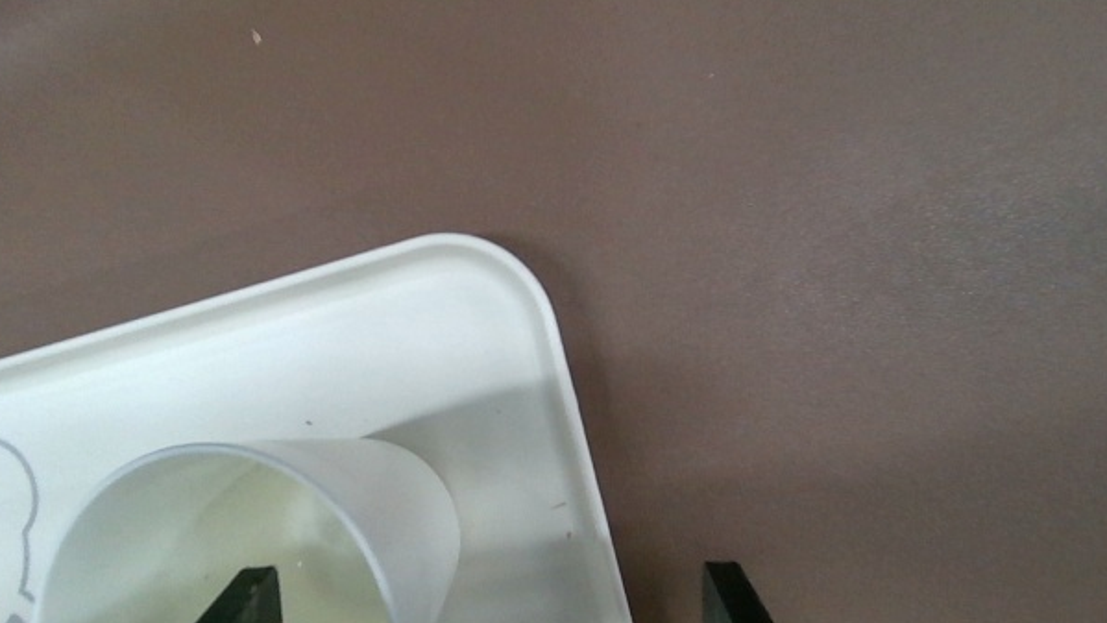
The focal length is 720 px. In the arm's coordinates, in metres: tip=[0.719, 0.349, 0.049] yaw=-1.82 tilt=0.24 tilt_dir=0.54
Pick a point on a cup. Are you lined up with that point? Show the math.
Cup: pixel (352, 516)
Where the gripper would land: (527, 528)
Gap right in the image ≈ -0.021 m
Gap up in the image ≈ 0.019 m
Image right, in the arm's axes = (cos(yaw), sin(yaw)) = (cos(-1.82), sin(-1.82)) = (-0.247, -0.969)
Image up, in the arm's axes = (-sin(yaw), cos(yaw)) = (0.969, -0.247)
Move = gap right * image right + gap up * image up = -0.021 * (-0.247, -0.969) + 0.019 * (0.969, -0.247) = (0.024, 0.016) m
Target = tip + move = (0.719, 0.349) + (0.024, 0.016) = (0.743, 0.365) m
Length of the move = sqrt(0.024^2 + 0.016^2) = 0.029 m
Lined up (within 0.02 m)? 0.029 >= 0.02, so no
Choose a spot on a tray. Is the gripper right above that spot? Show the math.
Tray: pixel (420, 344)
Where the gripper would land: (527, 528)
Gap right in the image ≈ -0.032 m
Gap up in the image ≈ 0.054 m
Image right, in the arm's axes = (cos(yaw), sin(yaw)) = (cos(-1.82), sin(-1.82)) = (-0.247, -0.969)
Image up, in the arm's axes = (-sin(yaw), cos(yaw)) = (0.969, -0.247)
Move = gap right * image right + gap up * image up = -0.032 * (-0.247, -0.969) + 0.054 * (0.969, -0.247) = (0.060, 0.018) m
Target = tip + move = (0.719, 0.349) + (0.060, 0.018) = (0.779, 0.367) m
Length of the move = sqrt(0.060^2 + 0.018^2) = 0.063 m
Lined up (within 0.02 m)? 0.063 >= 0.02, so no
